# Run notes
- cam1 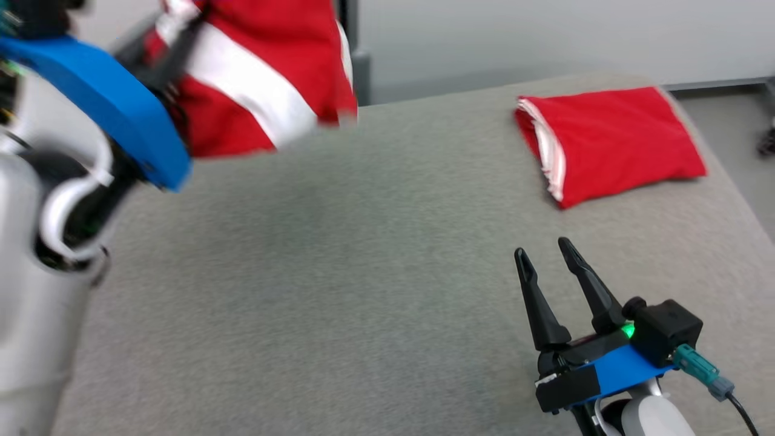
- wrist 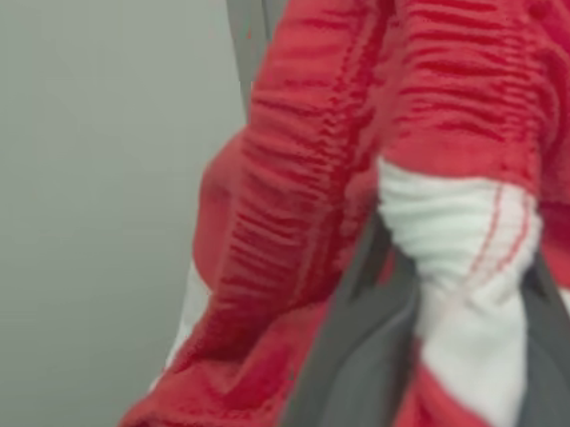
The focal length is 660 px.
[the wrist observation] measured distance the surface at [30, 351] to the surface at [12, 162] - 183 mm.
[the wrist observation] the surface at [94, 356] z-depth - 667 mm.
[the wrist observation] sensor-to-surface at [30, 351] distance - 640 mm.
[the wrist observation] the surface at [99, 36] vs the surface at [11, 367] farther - The surface at [11, 367].
